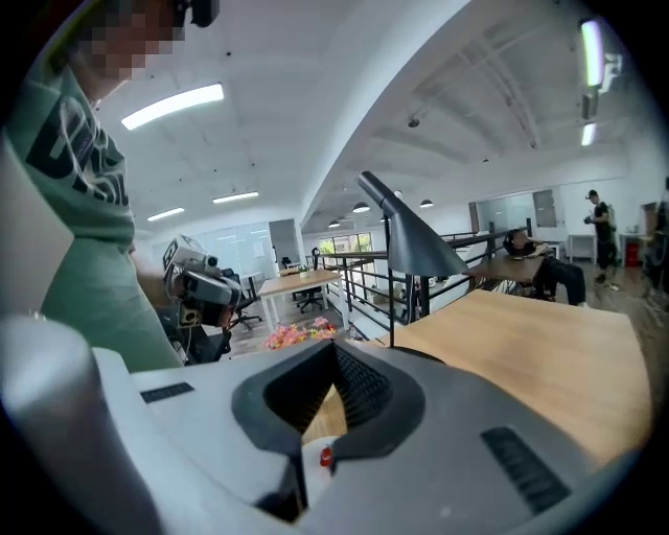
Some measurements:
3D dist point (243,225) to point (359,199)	4.5 meters
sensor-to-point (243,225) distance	4.5 meters
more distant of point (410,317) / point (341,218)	point (341,218)
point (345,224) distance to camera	6.5 meters
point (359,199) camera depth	6.2 meters
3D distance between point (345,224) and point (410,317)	5.7 meters
